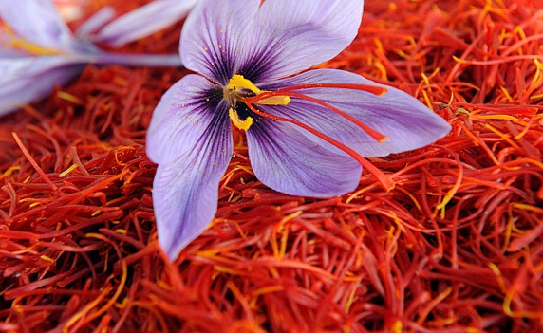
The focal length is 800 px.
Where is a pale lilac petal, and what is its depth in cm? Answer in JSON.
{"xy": [362, 107], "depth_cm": 13.7}
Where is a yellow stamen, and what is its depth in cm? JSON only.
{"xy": [30, 47], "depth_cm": 17.7}
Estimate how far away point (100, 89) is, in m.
0.179
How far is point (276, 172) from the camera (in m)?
0.137
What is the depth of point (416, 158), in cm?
13.7
